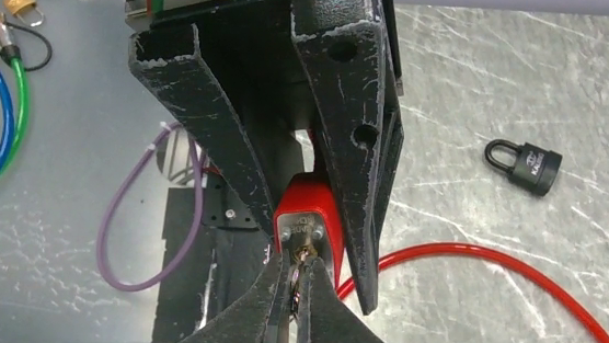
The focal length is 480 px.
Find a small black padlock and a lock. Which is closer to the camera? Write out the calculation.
Small black padlock: at (532, 171), depth ≈ 57.6 cm
Lock: at (20, 1), depth ≈ 66.3 cm
Compare the depths: 57.6 < 66.3
Closer to the camera: small black padlock
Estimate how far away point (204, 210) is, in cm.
56.4
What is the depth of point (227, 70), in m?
0.137
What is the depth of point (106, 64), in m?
0.644
